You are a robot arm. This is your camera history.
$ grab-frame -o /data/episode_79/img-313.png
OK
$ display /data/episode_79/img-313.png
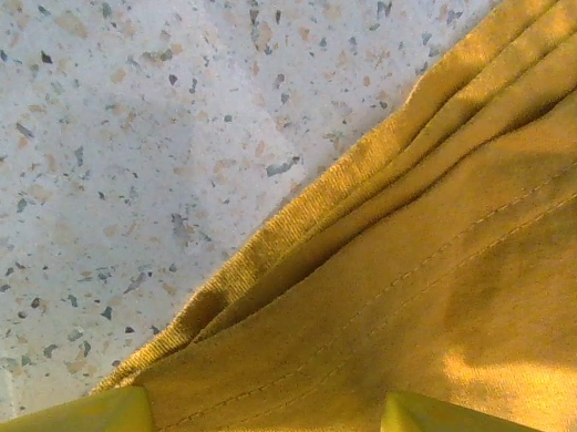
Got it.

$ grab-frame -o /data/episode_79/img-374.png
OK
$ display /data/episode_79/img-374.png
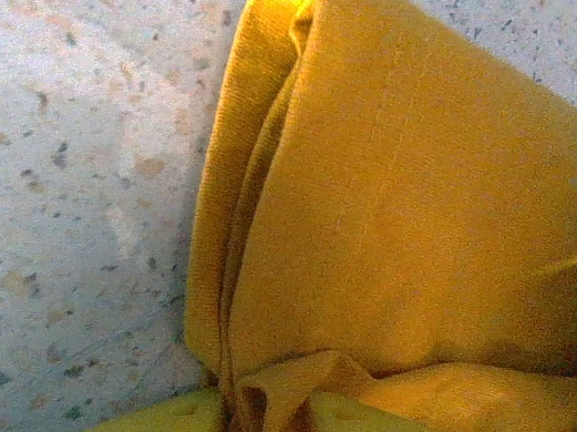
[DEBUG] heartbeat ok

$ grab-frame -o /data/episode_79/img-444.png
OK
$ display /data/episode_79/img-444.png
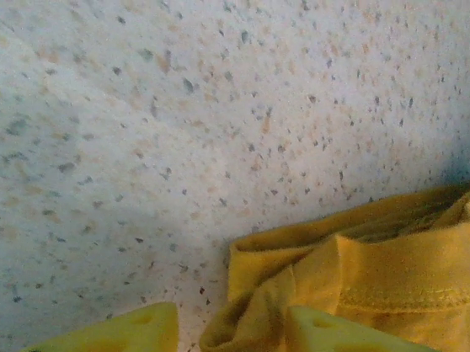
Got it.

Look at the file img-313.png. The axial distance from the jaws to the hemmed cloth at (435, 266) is two centimetres.
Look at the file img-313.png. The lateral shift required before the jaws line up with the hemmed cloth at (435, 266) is four centimetres right.
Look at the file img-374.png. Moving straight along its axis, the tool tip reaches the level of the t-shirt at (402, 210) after one centimetre.
